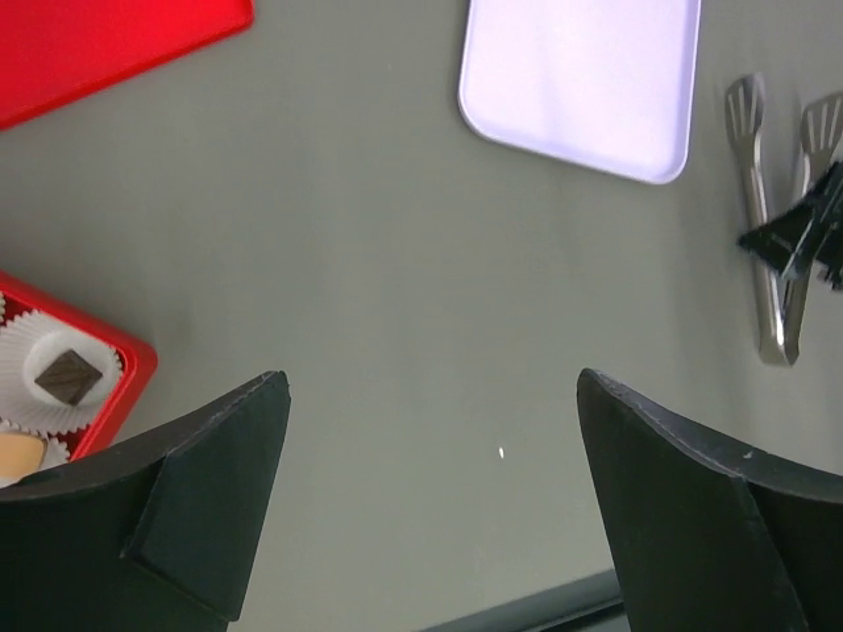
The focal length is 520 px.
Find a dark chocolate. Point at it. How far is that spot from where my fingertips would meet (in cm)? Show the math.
Where the fingertips would meet: pixel (431, 383), depth ≈ 14.9 cm
Dark chocolate: pixel (62, 379), depth ≈ 31.5 cm
Ahead = object depth - fingertip depth = 31.5 - 14.9 = 16.6 cm
Right of the fingertips ≈ -22.7 cm
Down from the fingertips ≈ 2.0 cm
Distance = √(ahead² + right² + down²) = √(16.6² + (-22.7)² + 2.0²) = 28.2 cm
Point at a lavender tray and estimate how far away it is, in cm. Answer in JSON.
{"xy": [580, 79], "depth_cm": 44.7}
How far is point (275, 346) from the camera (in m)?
0.37
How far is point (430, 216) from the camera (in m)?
0.40
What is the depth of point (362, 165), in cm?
39.0
